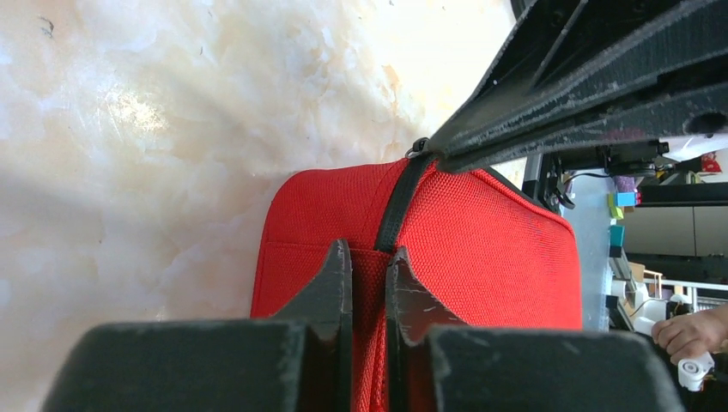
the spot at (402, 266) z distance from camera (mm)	116
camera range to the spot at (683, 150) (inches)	17.1
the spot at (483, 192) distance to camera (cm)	19.2
